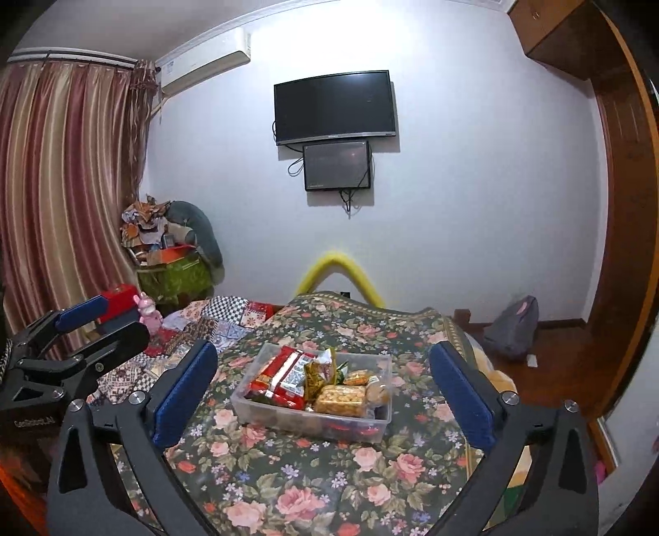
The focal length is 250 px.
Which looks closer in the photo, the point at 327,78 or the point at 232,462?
the point at 232,462

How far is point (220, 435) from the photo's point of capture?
0.356 m

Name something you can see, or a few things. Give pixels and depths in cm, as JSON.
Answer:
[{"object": "grey backpack", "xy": [514, 325], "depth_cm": 113.3}]

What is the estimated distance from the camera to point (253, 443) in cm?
34.4

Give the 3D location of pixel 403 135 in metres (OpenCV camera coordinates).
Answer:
(0.474, -0.807, 1.281)

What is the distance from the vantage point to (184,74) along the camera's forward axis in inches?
51.10

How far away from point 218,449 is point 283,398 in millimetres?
155

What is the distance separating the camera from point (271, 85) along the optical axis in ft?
4.416

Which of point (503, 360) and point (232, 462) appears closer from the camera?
point (232, 462)

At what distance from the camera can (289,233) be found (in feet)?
5.431

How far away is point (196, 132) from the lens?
1.577m

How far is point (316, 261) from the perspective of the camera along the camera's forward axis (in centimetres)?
167.1

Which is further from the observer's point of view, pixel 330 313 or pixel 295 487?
pixel 330 313

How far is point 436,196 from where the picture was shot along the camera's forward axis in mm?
1350

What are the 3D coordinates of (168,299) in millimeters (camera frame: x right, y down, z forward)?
(-1053, 174, 1515)

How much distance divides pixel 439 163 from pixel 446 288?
78.6 centimetres

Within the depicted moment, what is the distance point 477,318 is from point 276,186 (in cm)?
163.8

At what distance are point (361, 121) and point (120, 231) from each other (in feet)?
6.266
